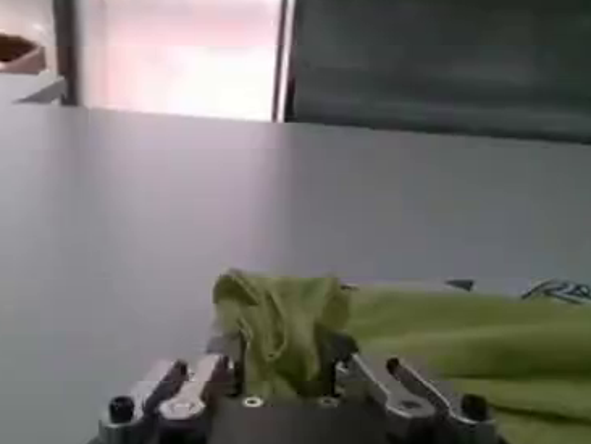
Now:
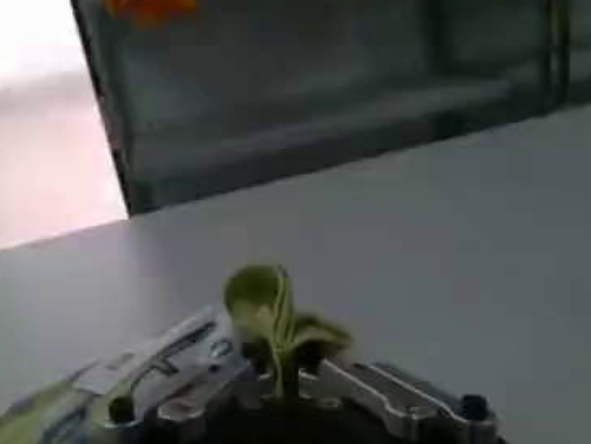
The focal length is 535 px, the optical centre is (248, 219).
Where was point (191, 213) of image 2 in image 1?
[399, 138]
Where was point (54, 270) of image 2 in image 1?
[275, 143]
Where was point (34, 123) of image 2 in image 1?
[195, 35]
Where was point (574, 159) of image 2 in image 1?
out of view
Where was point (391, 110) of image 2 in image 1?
[565, 121]
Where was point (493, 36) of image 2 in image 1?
out of view
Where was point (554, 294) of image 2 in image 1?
out of view
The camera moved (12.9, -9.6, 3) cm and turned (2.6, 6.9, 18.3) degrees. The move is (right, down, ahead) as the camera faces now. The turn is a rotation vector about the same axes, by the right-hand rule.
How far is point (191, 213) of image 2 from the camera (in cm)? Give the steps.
Same point in image 1: (399, 138)
Lens distortion: small
Corrected for the turn = (399, 138) rotated by (-2.6, -6.9, -18.3) degrees = (304, 132)
Disparity in x = 304 - 191 = 113 px
Pixels from centre = 304 - 248 = 56 px
Depth = (focal length * move right - pixels from centre * move ahead) / disparity = (535 * 12.9 - 56 * 3) / 113 = (6901.5 - 168) / 113 = 6733.5 / 113 = 59.6 cm
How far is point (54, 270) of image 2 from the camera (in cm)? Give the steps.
Same point in image 1: (275, 143)
Lens distortion: small
Corrected for the turn = (275, 143) rotated by (-2.6, -6.9, -18.3) degrees = (190, 173)
Disparity in x = 190 - 54 = 136 px
Pixels from centre = 190 - 248 = -58 px
Depth = (focal length * move right - pixels from centre * move ahead) / disparity = (535 * 12.9 - (-58) * 3) / 136 = (6901.5 - (-174)) / 136 = 7075.5 / 136 = 52.0 cm
